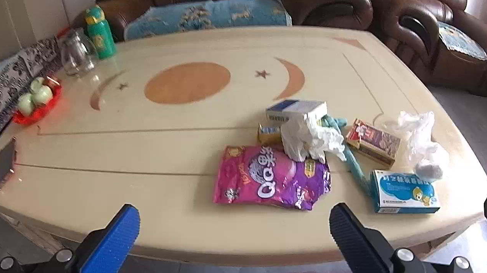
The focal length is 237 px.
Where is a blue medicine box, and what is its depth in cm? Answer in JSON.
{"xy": [406, 196], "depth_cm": 25.4}
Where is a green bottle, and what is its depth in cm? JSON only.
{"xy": [99, 33], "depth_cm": 67.9}
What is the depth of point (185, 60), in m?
0.633
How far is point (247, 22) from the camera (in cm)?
109.7
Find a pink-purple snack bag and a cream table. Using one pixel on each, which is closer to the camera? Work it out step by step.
Pink-purple snack bag: at (270, 182), depth ≈ 30.0 cm
Cream table: at (167, 157), depth ≈ 37.5 cm
Comparison: 30.0 < 37.5
Closer: pink-purple snack bag
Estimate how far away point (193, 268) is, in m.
0.661
